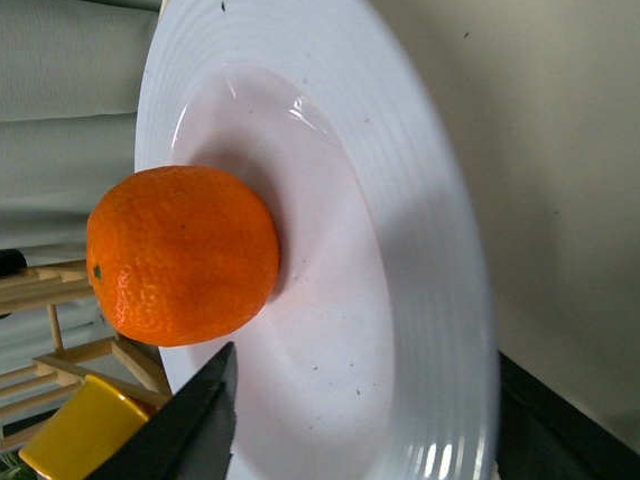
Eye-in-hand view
what is distance of the orange at 182,254 to the camera
(A) 24.1 centimeters
(B) 40.2 centimeters
(C) 14.4 centimeters
(D) 8.7 centimeters
Answer:
C
Pixel 197,310 vs the plate at 400,203, which is nearer the lens?
(A) the plate at 400,203
(B) pixel 197,310
Answer:
A
How far apart, point to point, are the plate at 400,203 and the orange at 182,254?
(A) 3.7 centimeters
(B) 17.7 centimeters
(C) 8.1 centimeters
(D) 1.7 centimeters
Answer:
C
What's the z-distance of pixel 223,439 from the camera?
(A) 8.8 centimeters
(B) 4.6 centimeters
Answer:
A
Could you check if pixel 175,412 is closer to the camera than 10 centimeters?
(A) Yes
(B) No
Answer:
A
Does pixel 98,109 fall at a range of less than 60 centimeters from the camera?
(A) No
(B) Yes
Answer:
B
